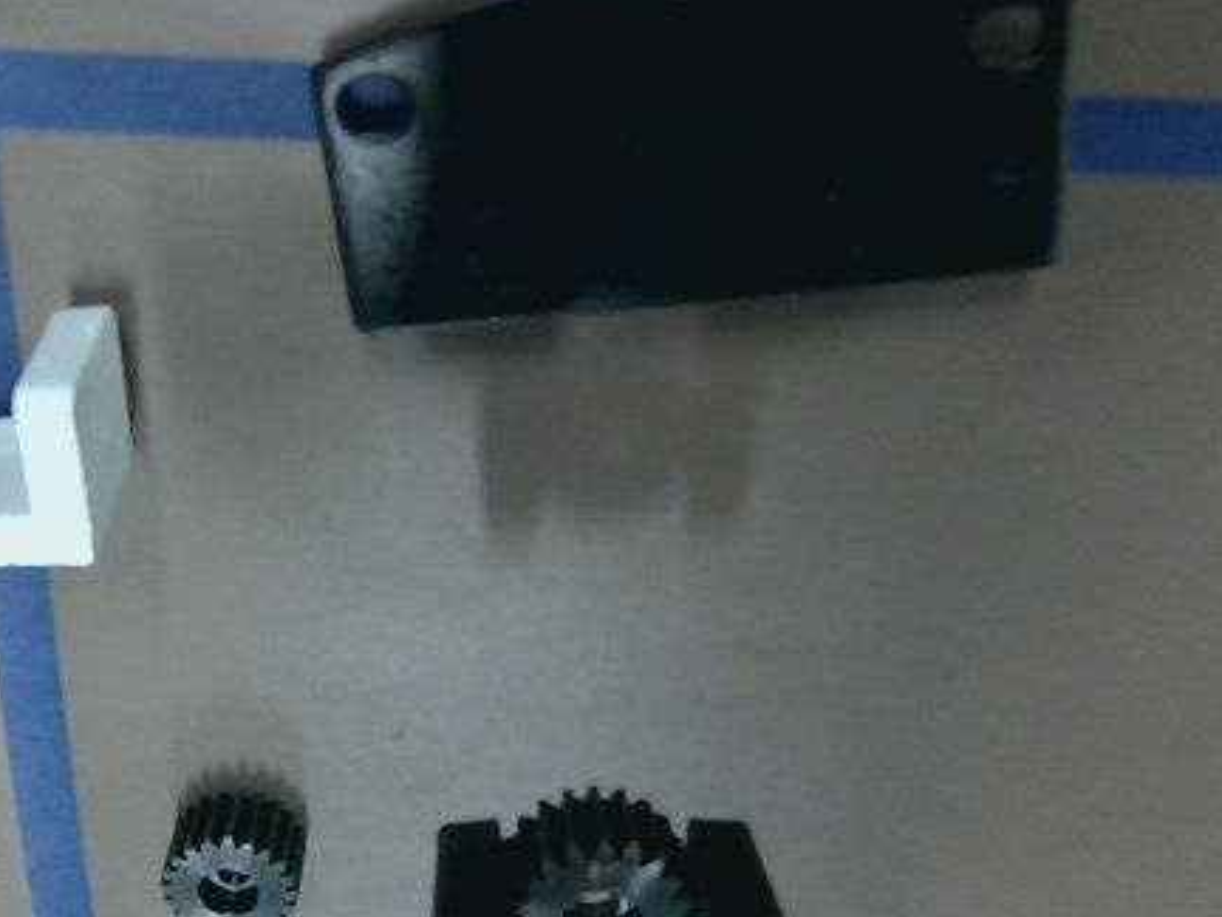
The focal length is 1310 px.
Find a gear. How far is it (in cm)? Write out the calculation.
Pixel: (606, 909)
Edge pixels: (527, 895), (685, 895)
Size in the image = 685 - 527 = 158 px
Actual size ≈ 1.8 cm
Depth = focal length · actual size / size in the image = 1310 · 1.8 / 158 = 14.9 cm
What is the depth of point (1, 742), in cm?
19.5
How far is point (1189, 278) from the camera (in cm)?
16.4
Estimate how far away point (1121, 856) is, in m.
0.205
